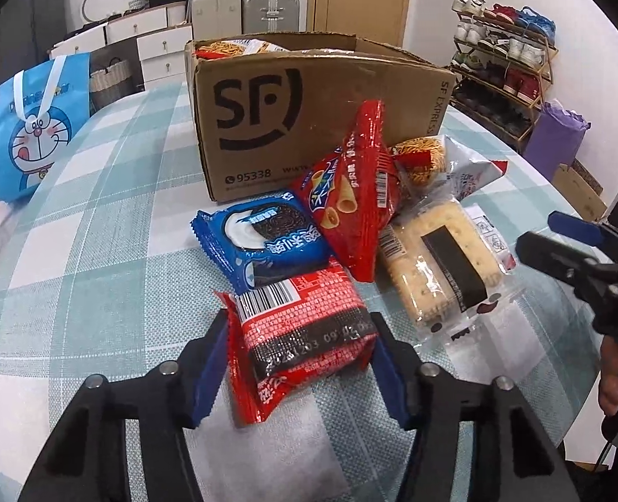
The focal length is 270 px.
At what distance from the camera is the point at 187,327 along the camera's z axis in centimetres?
17.2

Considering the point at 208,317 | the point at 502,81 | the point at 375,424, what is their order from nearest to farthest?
the point at 375,424, the point at 208,317, the point at 502,81

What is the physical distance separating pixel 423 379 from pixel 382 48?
1.334ft

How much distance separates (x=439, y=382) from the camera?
2.68 inches

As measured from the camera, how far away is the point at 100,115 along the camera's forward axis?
46.1 cm

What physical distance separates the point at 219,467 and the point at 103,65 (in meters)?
2.907

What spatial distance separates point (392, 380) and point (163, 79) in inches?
95.14

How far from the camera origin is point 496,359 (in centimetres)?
16.1

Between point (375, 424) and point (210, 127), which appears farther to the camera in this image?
point (210, 127)

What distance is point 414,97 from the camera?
0.769 feet

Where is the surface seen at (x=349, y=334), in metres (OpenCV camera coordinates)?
(0.015, 0.031, 0.097)

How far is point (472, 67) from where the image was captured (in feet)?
5.171

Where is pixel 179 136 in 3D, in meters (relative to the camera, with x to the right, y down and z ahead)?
(-0.199, -0.177, 0.355)

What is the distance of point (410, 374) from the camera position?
0.074 m

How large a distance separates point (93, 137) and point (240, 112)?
43.9 cm

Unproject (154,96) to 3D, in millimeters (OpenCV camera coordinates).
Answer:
(-390, -393, 518)

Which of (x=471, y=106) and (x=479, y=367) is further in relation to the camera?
(x=471, y=106)

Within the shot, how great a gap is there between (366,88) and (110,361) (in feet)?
1.014

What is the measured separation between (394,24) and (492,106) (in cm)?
151.8

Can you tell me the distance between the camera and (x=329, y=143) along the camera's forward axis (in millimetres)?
246

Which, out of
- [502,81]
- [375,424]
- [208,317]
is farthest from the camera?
[502,81]

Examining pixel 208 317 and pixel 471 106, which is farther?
pixel 471 106

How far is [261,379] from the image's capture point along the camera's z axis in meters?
0.093
